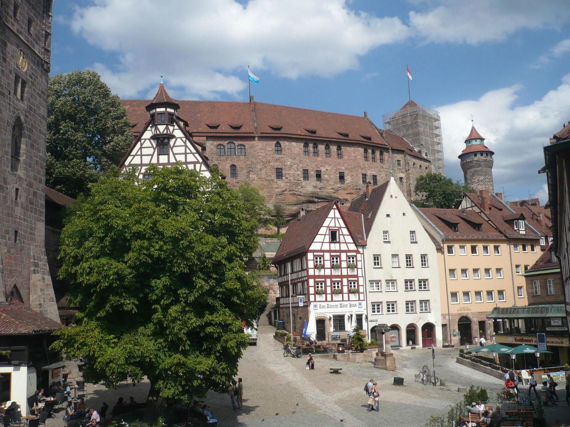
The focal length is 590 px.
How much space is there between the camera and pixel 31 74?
29.2 m

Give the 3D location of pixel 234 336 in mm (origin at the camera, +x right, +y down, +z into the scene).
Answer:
(-1744, 4300, 20547)

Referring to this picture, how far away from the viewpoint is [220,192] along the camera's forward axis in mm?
22469

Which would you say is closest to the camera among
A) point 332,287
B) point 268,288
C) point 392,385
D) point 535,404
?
point 535,404

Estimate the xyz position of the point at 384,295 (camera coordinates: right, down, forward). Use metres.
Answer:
(7.51, 6.19, 44.62)

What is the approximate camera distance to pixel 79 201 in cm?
3434

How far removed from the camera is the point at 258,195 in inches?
2330

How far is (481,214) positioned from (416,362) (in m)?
22.7

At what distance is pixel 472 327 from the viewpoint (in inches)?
1869

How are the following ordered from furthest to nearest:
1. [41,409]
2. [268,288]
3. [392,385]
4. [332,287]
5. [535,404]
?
[268,288] > [332,287] > [392,385] > [535,404] > [41,409]

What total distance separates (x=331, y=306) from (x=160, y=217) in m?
24.2

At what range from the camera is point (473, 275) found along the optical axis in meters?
49.0

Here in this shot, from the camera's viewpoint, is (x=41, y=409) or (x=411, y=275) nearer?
(x=41, y=409)

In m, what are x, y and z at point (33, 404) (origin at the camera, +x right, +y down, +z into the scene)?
(-8.57, 6.52, 20.08)

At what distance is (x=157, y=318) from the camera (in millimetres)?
19969

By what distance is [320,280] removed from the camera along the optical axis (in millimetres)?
42750

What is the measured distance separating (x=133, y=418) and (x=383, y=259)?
2885 cm

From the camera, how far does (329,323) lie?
42.1 m

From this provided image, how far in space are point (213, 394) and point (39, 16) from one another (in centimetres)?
2068

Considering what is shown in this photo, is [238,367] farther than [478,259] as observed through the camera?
No

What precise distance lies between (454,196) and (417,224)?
2692 centimetres

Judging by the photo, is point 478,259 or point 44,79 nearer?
point 44,79

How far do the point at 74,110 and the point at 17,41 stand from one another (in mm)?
21302
